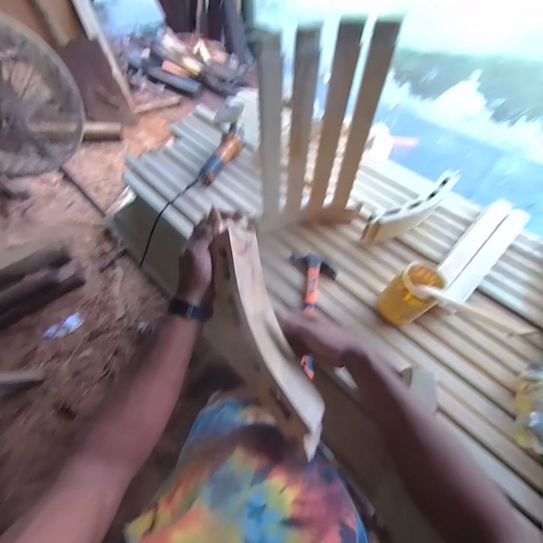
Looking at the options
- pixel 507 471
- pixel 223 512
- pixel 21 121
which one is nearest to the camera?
pixel 223 512

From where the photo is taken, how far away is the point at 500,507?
0.902 ft

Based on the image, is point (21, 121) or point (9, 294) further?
point (9, 294)

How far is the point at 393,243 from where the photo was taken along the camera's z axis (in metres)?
0.738

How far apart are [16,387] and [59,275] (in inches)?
25.81

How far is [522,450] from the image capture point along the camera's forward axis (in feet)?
1.603

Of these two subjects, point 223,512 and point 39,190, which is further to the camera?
point 39,190

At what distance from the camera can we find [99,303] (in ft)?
5.286

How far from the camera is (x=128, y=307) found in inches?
63.03

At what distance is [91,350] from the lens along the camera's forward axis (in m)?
1.508

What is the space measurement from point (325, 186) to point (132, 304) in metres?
1.462

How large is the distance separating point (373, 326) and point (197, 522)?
50.4 cm

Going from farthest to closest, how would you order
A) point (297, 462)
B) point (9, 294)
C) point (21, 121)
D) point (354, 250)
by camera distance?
point (9, 294), point (21, 121), point (354, 250), point (297, 462)

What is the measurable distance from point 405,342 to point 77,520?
619 millimetres

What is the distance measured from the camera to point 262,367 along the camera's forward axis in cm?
34.3

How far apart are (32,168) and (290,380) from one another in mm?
1619

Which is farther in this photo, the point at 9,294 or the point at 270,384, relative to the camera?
the point at 9,294

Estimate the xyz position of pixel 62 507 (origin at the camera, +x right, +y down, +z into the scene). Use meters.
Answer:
(-0.203, 0.229, 0.243)

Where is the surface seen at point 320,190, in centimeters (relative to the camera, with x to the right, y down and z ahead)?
(13.3, -22.0, 68.1)

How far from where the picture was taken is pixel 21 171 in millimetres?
1201

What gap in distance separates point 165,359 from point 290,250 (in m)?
0.430

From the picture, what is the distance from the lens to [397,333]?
60.7cm

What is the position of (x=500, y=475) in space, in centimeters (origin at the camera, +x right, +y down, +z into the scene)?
(41.8, 37.2, 45.8)
